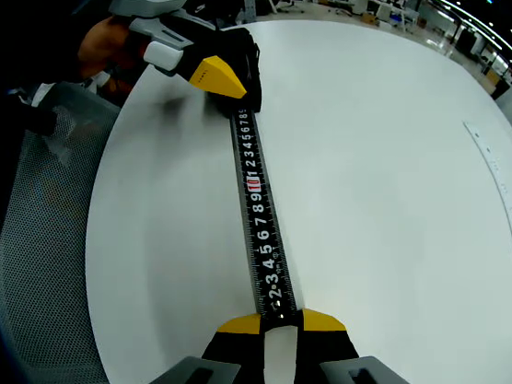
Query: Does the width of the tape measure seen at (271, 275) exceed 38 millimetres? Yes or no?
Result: No.
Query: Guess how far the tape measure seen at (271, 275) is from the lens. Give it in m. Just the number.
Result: 0.110
